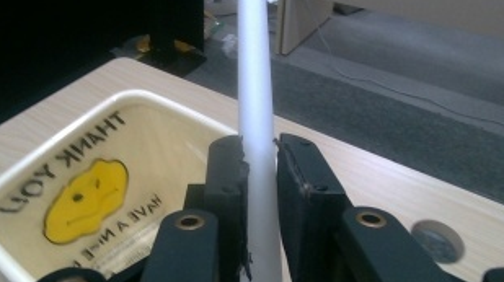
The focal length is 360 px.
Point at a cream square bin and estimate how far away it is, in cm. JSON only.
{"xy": [144, 134], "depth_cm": 31.6}
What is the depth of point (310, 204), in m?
0.072
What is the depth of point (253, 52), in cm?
12.9
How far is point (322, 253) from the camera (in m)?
0.076
